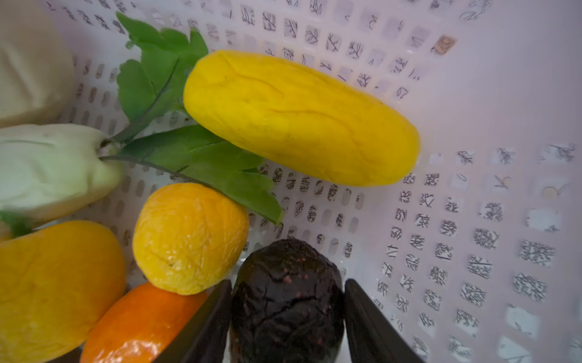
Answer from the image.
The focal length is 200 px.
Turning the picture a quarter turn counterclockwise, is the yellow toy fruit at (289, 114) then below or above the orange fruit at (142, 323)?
above
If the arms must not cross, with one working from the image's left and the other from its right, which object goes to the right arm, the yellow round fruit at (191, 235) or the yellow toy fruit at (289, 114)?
the yellow toy fruit
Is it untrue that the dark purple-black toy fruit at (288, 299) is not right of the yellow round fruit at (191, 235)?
yes
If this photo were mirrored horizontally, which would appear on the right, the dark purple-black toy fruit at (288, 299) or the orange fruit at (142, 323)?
the orange fruit
